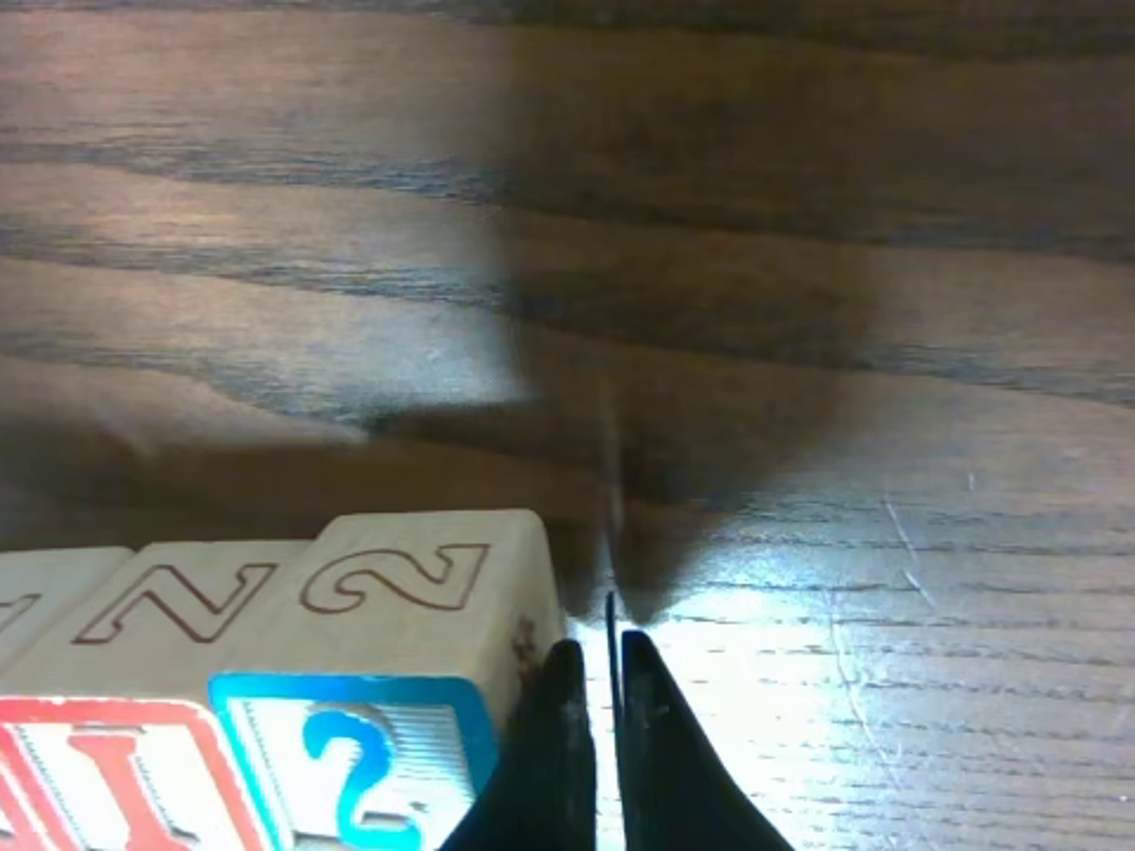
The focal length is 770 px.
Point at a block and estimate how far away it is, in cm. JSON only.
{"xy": [384, 658], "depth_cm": 7.6}
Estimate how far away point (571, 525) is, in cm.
9.8
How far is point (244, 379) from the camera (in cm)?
9.6
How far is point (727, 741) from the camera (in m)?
0.109
